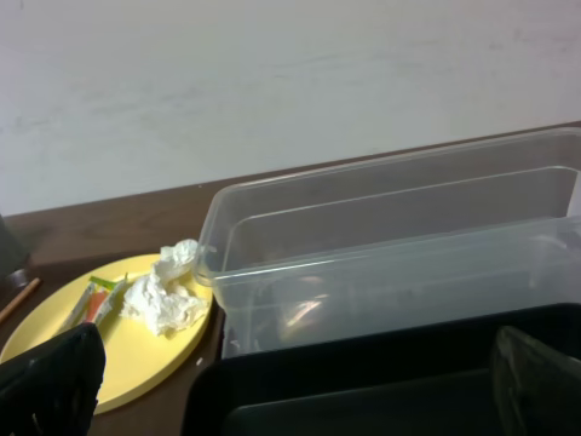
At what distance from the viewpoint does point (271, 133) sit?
0.595 metres

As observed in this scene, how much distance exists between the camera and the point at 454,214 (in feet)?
1.197

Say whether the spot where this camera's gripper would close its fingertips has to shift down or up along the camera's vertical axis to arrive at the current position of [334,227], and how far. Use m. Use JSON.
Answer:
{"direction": "up", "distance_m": 0.026}

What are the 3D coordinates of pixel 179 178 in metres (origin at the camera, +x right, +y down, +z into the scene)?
(-0.177, -0.063, 0.630)

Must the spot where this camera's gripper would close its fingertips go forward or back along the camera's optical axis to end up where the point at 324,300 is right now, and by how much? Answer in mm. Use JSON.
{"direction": "forward", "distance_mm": 168}

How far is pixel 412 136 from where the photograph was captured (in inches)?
23.47

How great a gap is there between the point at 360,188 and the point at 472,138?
1.114ft

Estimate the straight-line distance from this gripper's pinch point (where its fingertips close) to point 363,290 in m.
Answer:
0.170

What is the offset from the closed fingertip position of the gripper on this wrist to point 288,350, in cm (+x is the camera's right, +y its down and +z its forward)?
(-0.1, 5.2, 16.3)

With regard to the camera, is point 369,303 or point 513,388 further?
point 369,303

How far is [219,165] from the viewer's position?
0.618 m

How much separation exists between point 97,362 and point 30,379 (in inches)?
0.93

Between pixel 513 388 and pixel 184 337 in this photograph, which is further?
pixel 184 337

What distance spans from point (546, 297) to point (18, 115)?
693mm

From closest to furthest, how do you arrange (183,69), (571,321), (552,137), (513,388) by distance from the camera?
(513,388) → (571,321) → (552,137) → (183,69)

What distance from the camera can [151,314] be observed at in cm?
34.5

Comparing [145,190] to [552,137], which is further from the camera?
[145,190]

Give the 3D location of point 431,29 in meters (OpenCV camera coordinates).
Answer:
(0.191, -0.255, 0.526)

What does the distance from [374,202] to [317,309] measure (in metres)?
0.132

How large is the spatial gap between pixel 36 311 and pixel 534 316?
1.374ft

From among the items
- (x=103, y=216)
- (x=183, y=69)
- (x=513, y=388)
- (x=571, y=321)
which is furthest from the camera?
(x=103, y=216)

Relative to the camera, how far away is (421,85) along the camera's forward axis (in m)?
0.560

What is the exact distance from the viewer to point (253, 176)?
618 mm

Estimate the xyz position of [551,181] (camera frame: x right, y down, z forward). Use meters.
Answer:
(0.230, -0.033, 0.342)

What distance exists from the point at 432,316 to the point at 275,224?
160mm

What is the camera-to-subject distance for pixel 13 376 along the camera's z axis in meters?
0.068

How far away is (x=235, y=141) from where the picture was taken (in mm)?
600
